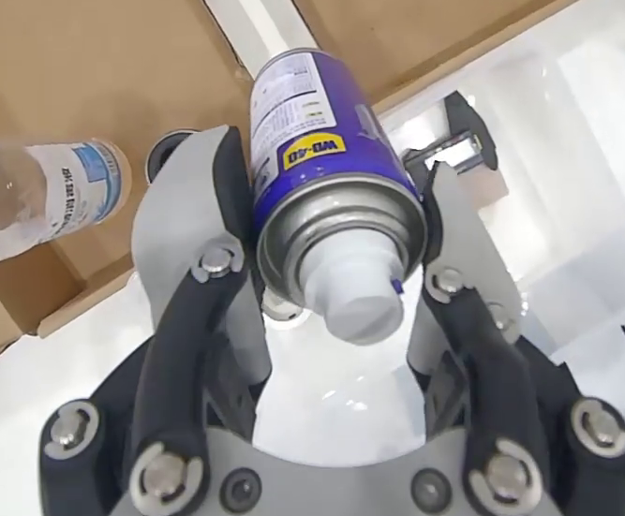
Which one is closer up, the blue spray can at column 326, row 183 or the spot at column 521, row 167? The blue spray can at column 326, row 183
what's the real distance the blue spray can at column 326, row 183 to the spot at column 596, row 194 26.7 centimeters
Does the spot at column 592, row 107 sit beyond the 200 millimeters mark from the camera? Yes
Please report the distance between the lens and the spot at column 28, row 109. 33.8 centimeters
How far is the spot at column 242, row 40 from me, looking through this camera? 32.6 centimeters
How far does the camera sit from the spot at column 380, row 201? 10.6 centimeters
